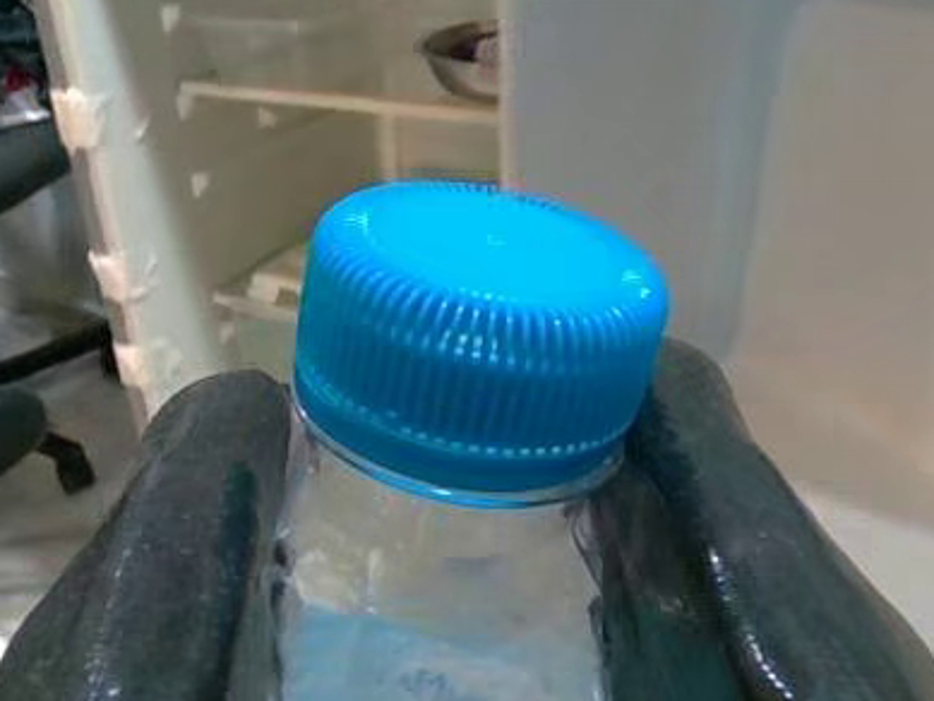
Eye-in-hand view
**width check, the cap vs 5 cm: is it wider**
no

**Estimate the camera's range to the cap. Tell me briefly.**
The scene depth at the cap is 6.7 cm.

